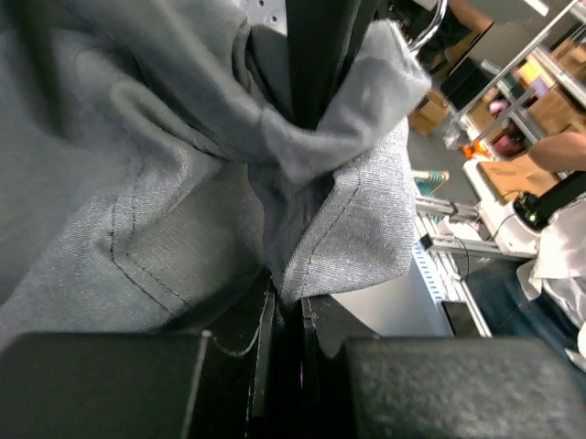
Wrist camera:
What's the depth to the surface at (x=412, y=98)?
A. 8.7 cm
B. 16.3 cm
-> A
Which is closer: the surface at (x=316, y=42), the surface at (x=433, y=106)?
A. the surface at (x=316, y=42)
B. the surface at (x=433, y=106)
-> A
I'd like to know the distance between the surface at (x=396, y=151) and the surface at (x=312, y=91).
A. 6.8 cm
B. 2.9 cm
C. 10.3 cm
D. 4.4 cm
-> B
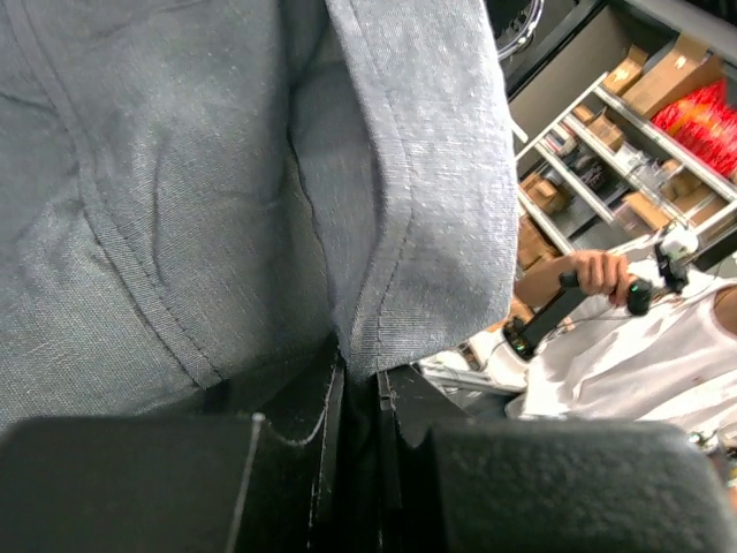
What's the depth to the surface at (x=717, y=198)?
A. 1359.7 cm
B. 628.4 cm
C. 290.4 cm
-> C
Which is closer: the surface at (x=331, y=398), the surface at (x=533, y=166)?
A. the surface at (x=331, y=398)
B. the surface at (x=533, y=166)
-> A
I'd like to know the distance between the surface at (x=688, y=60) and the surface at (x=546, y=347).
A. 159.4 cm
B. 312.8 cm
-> B
